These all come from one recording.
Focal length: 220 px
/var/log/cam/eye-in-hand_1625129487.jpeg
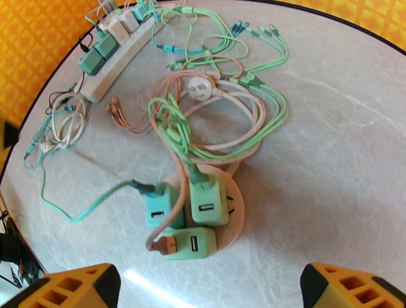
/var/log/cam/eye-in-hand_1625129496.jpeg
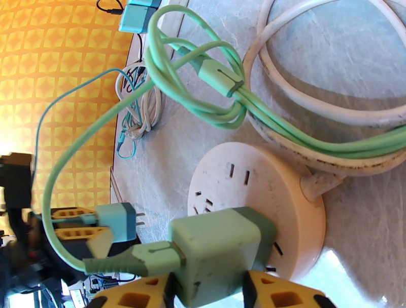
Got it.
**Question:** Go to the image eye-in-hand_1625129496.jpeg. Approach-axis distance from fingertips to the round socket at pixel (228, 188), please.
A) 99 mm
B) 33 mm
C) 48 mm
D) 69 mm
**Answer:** C

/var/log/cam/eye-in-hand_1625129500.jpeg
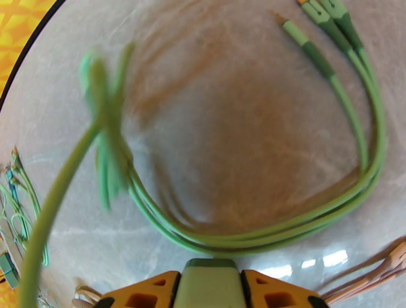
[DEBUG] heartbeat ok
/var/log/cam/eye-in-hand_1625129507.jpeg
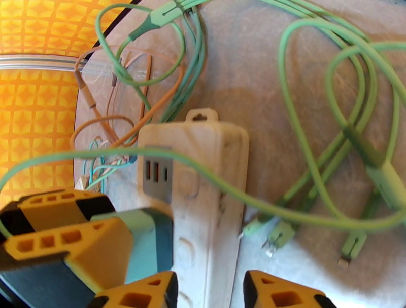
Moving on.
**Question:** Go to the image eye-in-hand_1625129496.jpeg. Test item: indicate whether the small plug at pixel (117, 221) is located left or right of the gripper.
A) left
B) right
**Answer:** A

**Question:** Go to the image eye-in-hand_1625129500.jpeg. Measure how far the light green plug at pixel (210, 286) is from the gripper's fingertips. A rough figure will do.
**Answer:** 13 mm

